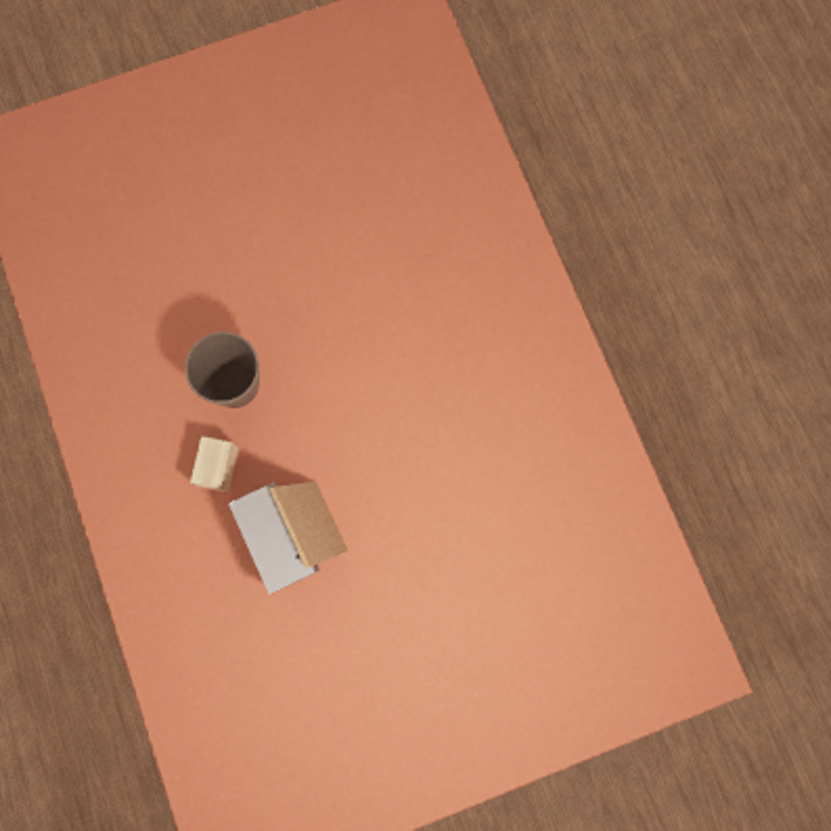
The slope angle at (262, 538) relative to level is 0 degrees.
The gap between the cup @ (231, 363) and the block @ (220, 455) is 4 cm.
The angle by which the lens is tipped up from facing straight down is 10 degrees.
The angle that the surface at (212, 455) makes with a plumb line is 90 degrees.
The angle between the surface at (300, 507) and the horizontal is 72 degrees.
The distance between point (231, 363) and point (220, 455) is 12 cm.
